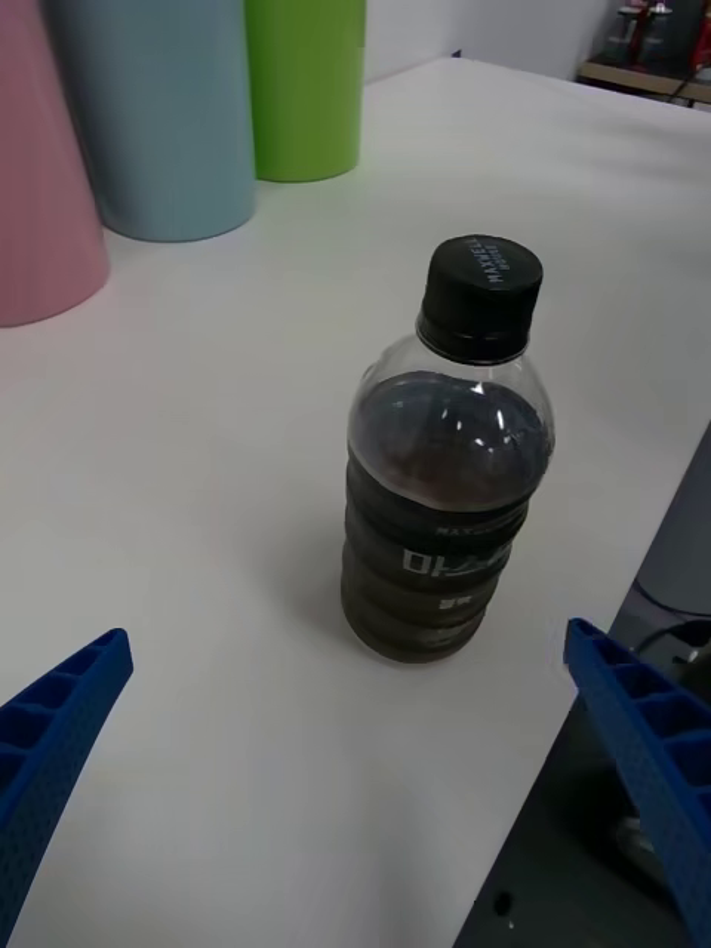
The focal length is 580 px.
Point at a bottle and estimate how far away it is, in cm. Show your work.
Pixel: (445, 474)
Endpoints: (352, 407), (538, 487)
Apparent size = √((538 - 352)² + (487 - 407)²) = 202 px
Actual size ≈ 6.6 cm
Distance = focal length × actual size / apparent size = 580 × 6.6 / 202 = 19.0 cm
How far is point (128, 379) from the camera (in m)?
0.396
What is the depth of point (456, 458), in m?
0.174
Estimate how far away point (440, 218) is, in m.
0.567
